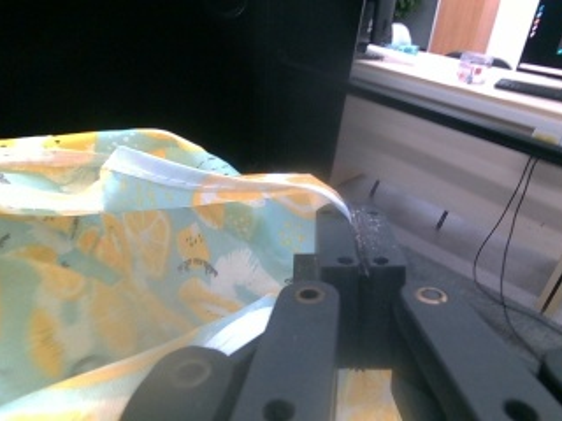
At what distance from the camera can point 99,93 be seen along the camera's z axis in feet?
3.087

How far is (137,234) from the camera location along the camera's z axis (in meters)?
0.172

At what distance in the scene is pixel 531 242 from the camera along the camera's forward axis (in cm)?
132.8

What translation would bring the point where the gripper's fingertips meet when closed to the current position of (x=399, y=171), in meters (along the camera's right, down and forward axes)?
(0.513, -0.183, 1.556)

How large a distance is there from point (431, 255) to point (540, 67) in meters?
0.865

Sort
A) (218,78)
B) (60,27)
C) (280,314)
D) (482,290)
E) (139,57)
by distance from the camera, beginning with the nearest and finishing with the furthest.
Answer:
(280,314)
(60,27)
(139,57)
(218,78)
(482,290)

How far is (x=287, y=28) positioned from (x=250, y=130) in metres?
0.329

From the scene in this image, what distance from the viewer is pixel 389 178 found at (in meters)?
1.729

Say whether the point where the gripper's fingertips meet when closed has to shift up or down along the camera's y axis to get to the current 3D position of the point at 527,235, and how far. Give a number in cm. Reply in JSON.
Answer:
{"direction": "down", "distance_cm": 8.7}

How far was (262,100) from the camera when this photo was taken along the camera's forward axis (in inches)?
47.97

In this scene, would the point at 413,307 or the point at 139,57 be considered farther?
the point at 139,57

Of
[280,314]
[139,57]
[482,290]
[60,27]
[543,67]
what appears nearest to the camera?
[280,314]

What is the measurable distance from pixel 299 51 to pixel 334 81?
0.511 feet

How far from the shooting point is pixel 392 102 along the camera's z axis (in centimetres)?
114.5

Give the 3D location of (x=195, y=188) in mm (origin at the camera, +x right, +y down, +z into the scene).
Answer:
(-34, -9, 159)

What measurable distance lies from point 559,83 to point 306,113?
920 millimetres

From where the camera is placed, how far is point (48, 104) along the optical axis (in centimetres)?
88.6

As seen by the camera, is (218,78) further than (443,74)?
No

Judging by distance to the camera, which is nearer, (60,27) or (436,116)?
(60,27)

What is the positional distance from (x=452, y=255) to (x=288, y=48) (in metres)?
1.158

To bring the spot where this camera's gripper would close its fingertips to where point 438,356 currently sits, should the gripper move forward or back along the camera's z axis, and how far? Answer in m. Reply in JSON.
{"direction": "back", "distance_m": 0.058}

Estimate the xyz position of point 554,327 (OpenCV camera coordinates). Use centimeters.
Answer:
(101.7, 43.6, 133.3)

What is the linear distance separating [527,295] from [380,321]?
1712mm

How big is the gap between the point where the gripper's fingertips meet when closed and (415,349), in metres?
0.053

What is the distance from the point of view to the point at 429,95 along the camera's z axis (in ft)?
4.228

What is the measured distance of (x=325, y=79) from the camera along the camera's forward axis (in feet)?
4.172

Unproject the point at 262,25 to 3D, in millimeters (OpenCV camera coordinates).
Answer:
(-51, -536, 1107)
